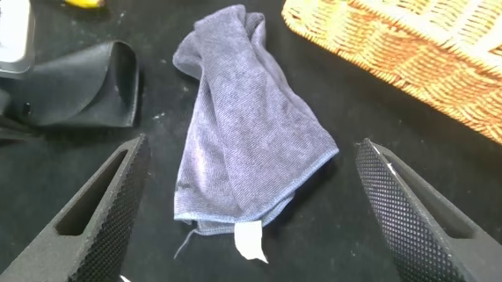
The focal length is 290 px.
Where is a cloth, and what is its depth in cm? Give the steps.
Pixel: (243, 140)
Endpoints: (187, 134), (328, 133)
Span in pixels = √((328 - 187)² + (134 - 133)²) = 141 px
Actual span ≈ 11.4 cm
Depth = focal length × actual span / span in pixels = 290 × 11.4 / 141 = 23.4 cm
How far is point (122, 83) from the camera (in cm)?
25.1
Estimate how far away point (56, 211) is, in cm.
25.7
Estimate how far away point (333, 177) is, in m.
0.236
